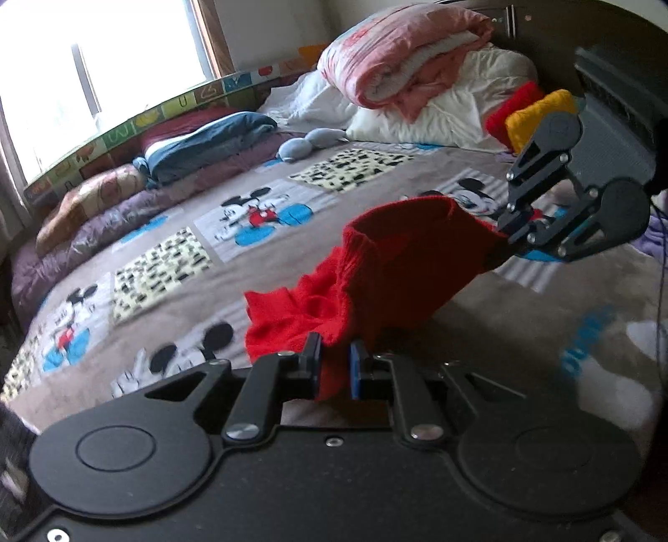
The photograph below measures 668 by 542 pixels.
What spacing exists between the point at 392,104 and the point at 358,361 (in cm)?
99.7

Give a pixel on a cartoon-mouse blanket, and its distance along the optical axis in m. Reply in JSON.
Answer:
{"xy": [175, 267], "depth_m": 0.647}

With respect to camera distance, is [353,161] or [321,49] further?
[321,49]

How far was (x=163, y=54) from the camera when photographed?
1.20 metres

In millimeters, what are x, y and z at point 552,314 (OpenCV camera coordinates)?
(278, 60, 328)

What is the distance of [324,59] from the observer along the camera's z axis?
1068mm

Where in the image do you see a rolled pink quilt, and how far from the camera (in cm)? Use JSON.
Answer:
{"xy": [401, 54], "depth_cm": 78.5}

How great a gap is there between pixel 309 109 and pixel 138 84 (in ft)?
3.22

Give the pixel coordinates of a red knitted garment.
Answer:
(401, 259)

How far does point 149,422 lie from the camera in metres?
0.06

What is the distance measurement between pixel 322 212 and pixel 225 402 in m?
0.62

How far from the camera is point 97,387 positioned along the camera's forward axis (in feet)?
1.30

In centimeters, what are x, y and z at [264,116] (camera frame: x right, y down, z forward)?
(-30.7, -64.0, 118.1)

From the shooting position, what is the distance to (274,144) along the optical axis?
3.839 ft

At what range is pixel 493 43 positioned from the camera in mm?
866

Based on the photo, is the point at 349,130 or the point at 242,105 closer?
the point at 349,130

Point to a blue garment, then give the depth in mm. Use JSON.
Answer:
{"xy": [209, 142], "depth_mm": 1078}

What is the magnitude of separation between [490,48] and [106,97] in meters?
1.75

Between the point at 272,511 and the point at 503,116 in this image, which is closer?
the point at 272,511

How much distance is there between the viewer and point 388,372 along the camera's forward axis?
0.09m

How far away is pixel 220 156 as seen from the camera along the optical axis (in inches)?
43.57
